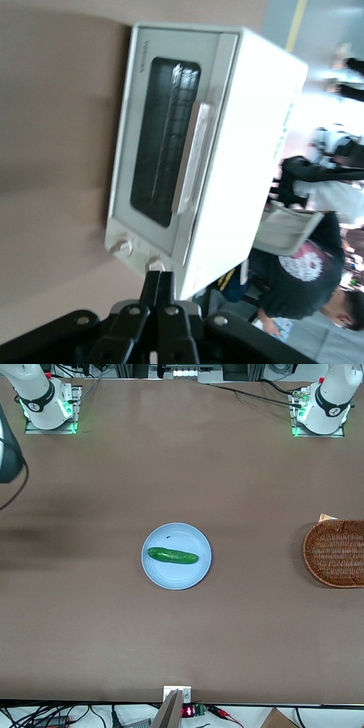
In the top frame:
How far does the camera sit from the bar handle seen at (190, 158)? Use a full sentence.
The range from the camera to the bar handle seen at (190, 158) is 0.333 meters.

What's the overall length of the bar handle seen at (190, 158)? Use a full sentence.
Measured end to end, the bar handle seen at (190, 158) is approximately 0.132 meters.

